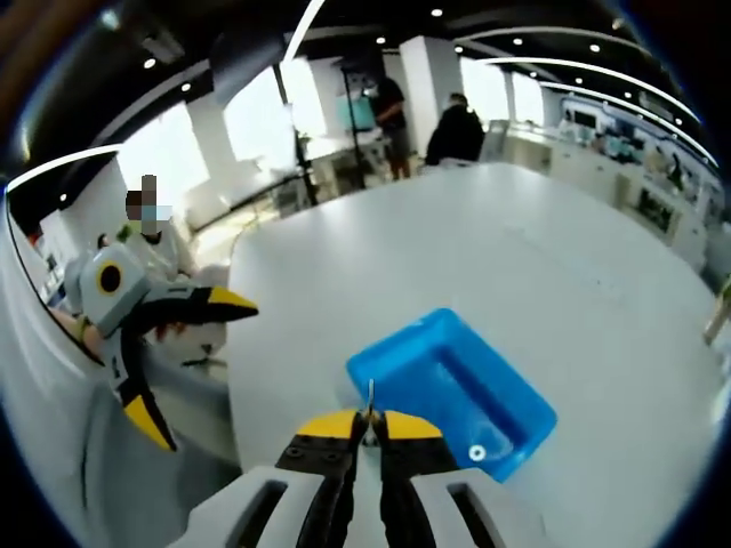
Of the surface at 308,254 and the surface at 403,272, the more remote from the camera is the surface at 308,254.
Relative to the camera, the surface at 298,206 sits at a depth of 210 centimetres.
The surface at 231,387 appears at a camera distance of 28 centimetres.
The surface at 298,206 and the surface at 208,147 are 247 centimetres apart.
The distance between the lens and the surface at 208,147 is 269 centimetres.
